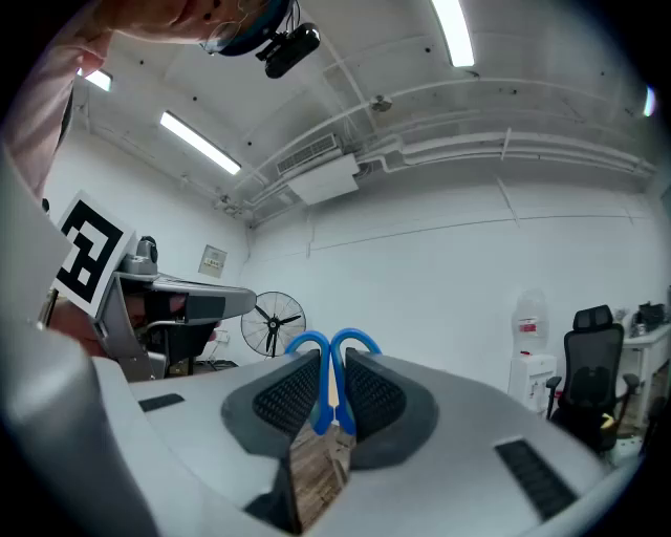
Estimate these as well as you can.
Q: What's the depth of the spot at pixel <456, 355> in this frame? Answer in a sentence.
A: Relative to the camera, the spot at pixel <456, 355> sits at a depth of 1.02 m.
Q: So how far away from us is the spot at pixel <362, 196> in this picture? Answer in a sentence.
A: The spot at pixel <362, 196> is at a depth of 2.04 m.
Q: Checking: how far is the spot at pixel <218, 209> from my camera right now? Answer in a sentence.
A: Seen from the camera, the spot at pixel <218, 209> lies at a depth of 2.49 m.
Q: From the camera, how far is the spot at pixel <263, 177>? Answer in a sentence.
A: The camera sees the spot at pixel <263, 177> at a depth of 2.03 m.
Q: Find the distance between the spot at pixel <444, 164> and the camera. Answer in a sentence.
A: The spot at pixel <444, 164> lies at roughly 1.55 m from the camera.
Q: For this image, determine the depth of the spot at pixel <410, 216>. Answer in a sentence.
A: The spot at pixel <410, 216> lies at roughly 1.61 m from the camera.
